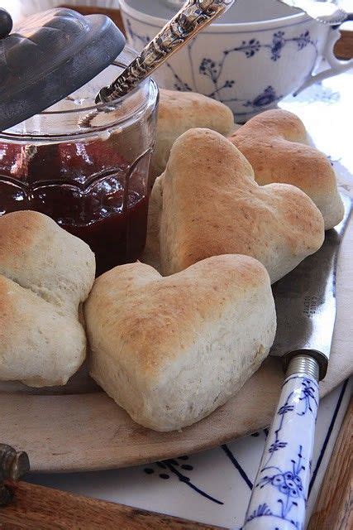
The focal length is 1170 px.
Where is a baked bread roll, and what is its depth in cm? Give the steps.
Location: (178, 336)
Opposite edges: (91, 373), (273, 300)
Apparent size = √((273 - 91)² + (373 - 300)²) = 196 px
Actual size ≈ 7.5 cm
Distance = focal length · actual size / apparent size = 1170 · 7.5 / 196 = 44.8 cm
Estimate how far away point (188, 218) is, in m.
0.500
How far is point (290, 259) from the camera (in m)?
0.504
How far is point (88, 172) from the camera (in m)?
0.518
